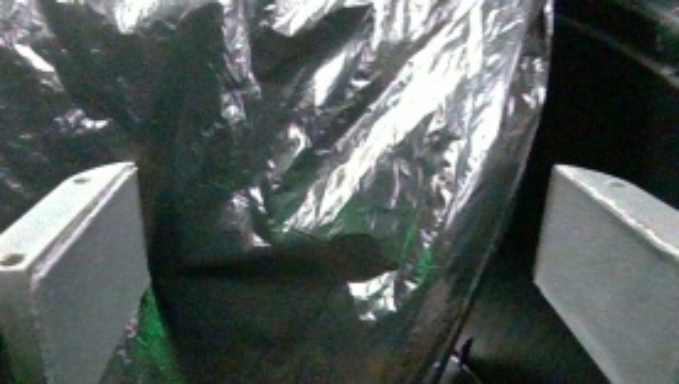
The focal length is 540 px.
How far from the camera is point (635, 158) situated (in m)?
0.179

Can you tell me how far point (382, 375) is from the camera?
103mm

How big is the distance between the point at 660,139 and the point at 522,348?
17.1cm

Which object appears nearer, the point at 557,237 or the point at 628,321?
the point at 628,321

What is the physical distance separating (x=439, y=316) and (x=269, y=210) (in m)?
0.039

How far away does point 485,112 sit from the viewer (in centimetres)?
10.2

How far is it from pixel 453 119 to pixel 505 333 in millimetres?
247

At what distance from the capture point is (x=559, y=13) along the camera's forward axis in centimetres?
18.7

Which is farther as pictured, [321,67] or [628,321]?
[321,67]

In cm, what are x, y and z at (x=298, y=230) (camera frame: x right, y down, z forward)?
(-0.8, 0.7, 10.4)

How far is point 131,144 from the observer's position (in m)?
0.118

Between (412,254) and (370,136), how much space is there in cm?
2.4

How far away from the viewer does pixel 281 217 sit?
0.106 m

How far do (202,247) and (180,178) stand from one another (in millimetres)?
16

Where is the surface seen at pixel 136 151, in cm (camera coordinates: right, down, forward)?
(-4.6, -0.9, 11.8)

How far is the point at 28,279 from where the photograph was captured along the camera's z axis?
0.218 ft

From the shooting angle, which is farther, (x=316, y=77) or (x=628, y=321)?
(x=316, y=77)

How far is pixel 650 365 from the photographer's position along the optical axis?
0.082m

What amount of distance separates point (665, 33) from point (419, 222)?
113 mm

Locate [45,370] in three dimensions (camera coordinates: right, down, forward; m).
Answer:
(-0.040, 0.024, 0.070)

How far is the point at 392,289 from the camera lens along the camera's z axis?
10.6 centimetres
